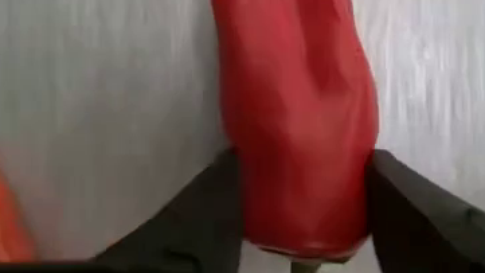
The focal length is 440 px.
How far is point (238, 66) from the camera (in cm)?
9.6
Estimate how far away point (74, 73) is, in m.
0.13
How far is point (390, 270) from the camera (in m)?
0.09
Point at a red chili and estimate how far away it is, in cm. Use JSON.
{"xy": [289, 55], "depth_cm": 9.7}
